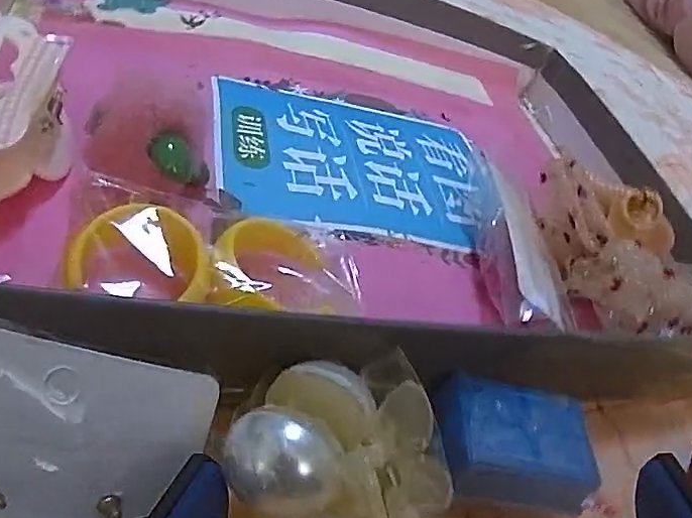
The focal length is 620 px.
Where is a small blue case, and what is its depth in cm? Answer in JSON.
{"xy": [521, 442], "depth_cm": 14.8}
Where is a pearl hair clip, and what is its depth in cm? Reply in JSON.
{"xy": [329, 463], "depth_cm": 11.0}
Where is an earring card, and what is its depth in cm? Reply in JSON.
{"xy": [46, 442], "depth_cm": 9.2}
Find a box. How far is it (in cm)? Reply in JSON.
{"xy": [268, 342], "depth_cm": 12.2}
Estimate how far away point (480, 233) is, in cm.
22.4
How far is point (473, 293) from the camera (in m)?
0.216
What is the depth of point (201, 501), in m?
0.094
